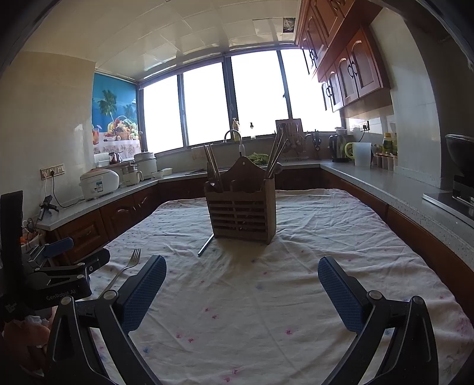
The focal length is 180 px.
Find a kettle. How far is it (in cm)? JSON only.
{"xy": [338, 142], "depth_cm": 126.4}
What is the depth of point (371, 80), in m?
0.65
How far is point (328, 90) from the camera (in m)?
1.39
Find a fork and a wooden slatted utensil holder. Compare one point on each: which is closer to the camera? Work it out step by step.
Fork: at (134, 261), depth ≈ 35.4 cm
Wooden slatted utensil holder: at (242, 211), depth ≈ 39.1 cm
Depths: 35.4 < 39.1
Answer: fork
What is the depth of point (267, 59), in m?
1.73
